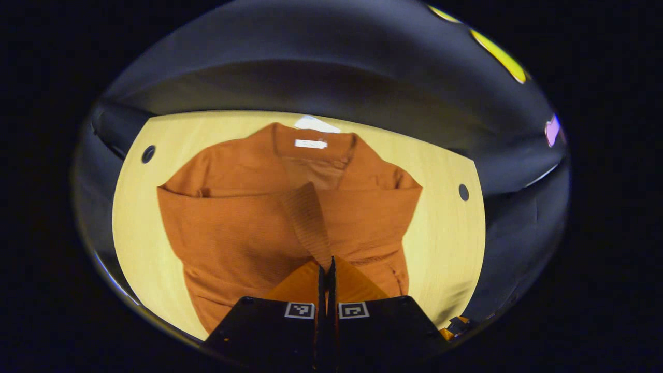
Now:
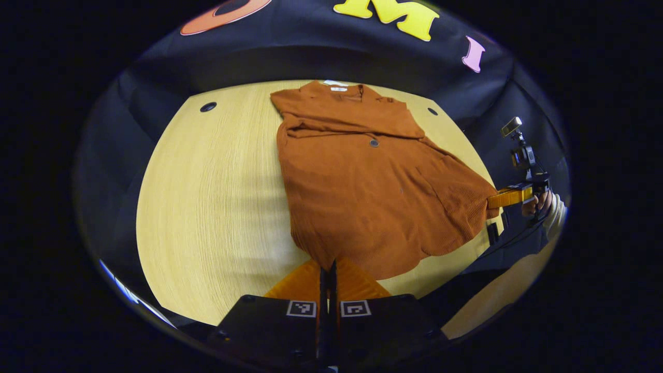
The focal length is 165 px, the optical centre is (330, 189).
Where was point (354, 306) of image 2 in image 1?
on the gripper
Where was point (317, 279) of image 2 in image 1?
on the gripper
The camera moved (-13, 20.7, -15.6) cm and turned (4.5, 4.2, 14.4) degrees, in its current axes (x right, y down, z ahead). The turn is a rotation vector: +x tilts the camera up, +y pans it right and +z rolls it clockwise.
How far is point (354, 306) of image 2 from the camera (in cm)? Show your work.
In image 1: it moves with the camera, so can't triangulate
Estimated depth ≈ 6.5 cm
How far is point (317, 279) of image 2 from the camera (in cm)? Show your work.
In image 1: it moves with the camera, so can't triangulate
Estimated depth ≈ 10.2 cm
